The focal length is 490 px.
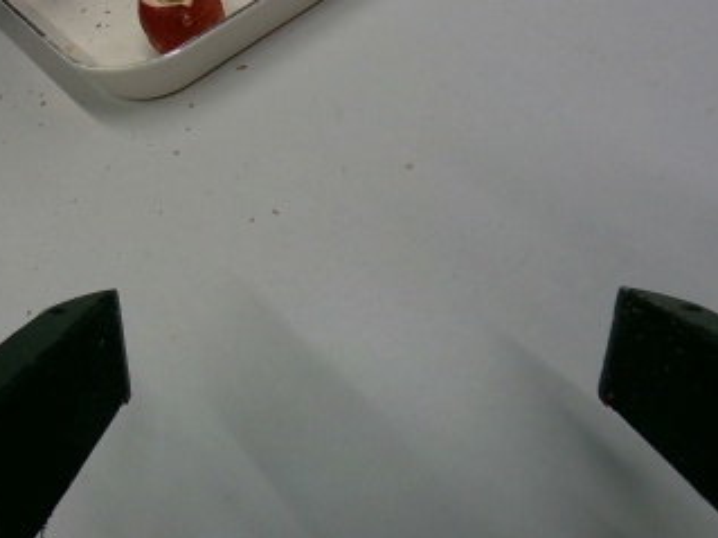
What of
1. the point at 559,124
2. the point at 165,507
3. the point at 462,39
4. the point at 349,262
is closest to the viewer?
the point at 165,507

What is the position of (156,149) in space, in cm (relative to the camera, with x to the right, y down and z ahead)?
(-6.9, -4.1, 16.1)

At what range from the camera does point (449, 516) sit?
0.334 ft

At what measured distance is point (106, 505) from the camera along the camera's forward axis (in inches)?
4.09

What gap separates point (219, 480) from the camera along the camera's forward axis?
4.18 inches

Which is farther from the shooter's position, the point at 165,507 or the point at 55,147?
the point at 55,147

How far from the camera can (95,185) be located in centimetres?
15.4

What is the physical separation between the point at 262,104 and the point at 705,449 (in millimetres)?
152

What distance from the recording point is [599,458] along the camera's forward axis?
0.107 meters

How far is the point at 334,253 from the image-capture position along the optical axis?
0.136m

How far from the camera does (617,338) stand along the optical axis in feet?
0.285

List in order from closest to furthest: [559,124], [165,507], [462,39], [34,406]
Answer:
[34,406] → [165,507] → [559,124] → [462,39]

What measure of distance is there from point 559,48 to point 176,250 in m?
0.147

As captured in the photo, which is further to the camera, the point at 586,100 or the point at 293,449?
the point at 586,100

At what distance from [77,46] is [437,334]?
18.5cm

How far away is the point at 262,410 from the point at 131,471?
33 millimetres

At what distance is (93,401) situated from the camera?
0.075 meters

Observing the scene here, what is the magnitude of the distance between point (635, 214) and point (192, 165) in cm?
13.2

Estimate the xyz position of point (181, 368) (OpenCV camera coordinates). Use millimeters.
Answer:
(-45, 25, 120)

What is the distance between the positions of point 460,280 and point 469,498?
2.06 inches

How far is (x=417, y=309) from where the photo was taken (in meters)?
0.126

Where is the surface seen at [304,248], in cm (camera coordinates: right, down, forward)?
(-1.6, -0.6, 13.8)
